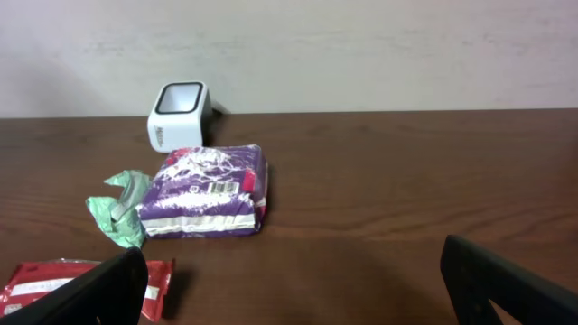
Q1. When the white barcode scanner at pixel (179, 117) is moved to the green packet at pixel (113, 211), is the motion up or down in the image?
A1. Down

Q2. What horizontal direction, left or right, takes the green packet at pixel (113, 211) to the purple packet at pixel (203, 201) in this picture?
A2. Right

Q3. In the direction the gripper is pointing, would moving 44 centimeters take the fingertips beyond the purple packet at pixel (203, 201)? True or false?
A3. True

